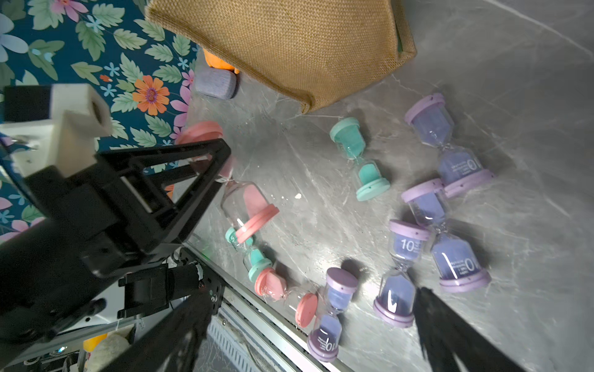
(1) Quick one: fingertip distance to the teal hourglass at (359,161) (centimeters)?
Solution: ~23.6 cm
